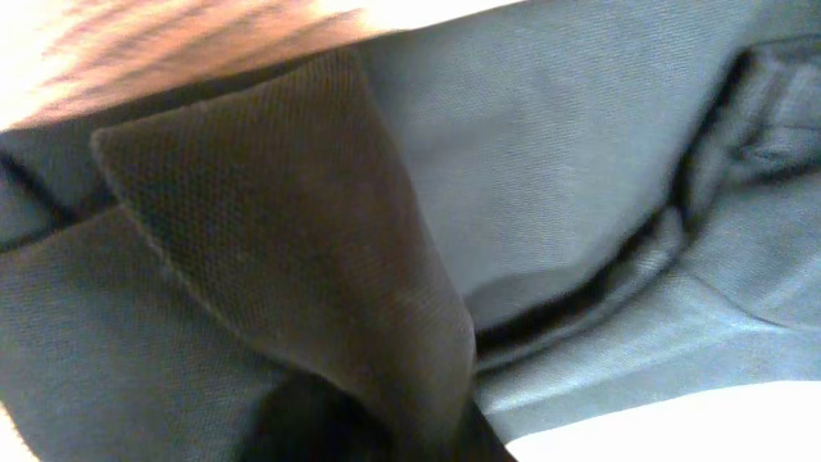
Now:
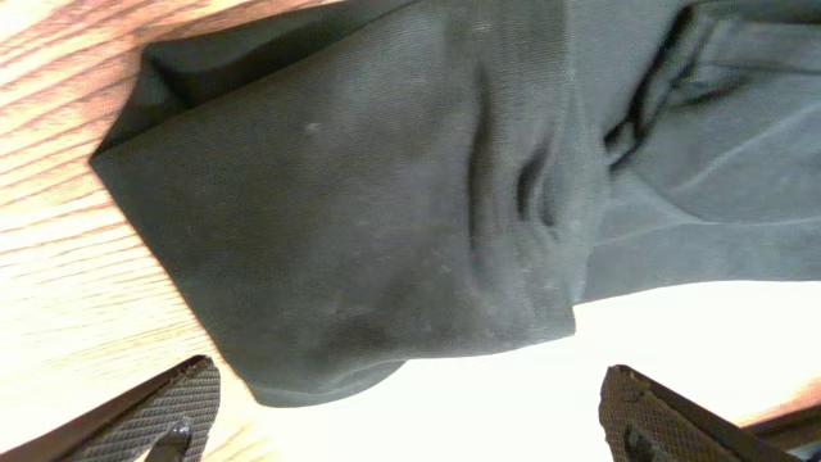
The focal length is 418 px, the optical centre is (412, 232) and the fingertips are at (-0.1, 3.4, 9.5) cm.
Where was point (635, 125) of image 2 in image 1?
[682, 212]
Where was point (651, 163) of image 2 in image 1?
[715, 265]
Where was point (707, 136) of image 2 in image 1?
[795, 227]
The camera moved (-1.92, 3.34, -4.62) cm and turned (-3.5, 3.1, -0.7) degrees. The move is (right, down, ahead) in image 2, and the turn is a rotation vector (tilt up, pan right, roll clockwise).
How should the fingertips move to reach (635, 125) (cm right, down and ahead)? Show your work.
In image 1: (682, 212)
Lens distortion: small
Corrected for the turn = (682, 212) rotated by (3.5, -3.1, 0.7) degrees = (652, 190)
Parallax in y = 190 - 125 = 65 px
Pixels from centre = 190 - 232 = -42 px
Depth = (focal length × move down - pixels from centre × move ahead) / parallax = (418 × 3.34 - (-42) × (-4.62)) / 65 = (1396.12 - 194.04) / 65 = 1202.08 / 65 = 18.5 cm
Right of the camera = (x - centre x) × depth / focal length = (635 - 412) × 18.5 / 418 = 9.9 cm
Down from the camera = (y - centre y) × depth / focal length = (125 - 232) × 18.5 / 418 = -4.7 cm
From the fingertips = (right, down, depth) - fingertips = (9.9, -4.7, 18.5) - (-0.1, 3.4, 9.5) = (10.0, -8.1, 9.0) cm
Would the fingertips close on that exact spot? no
